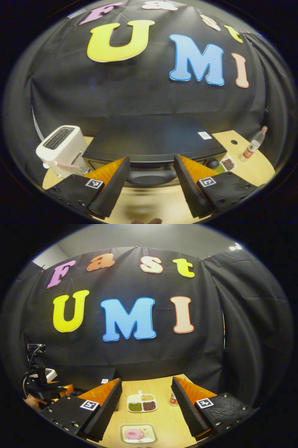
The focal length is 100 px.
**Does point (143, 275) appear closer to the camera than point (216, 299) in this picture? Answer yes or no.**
Yes

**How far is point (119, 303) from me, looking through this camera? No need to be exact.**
57 cm

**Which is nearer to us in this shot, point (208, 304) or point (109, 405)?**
Point (109, 405)

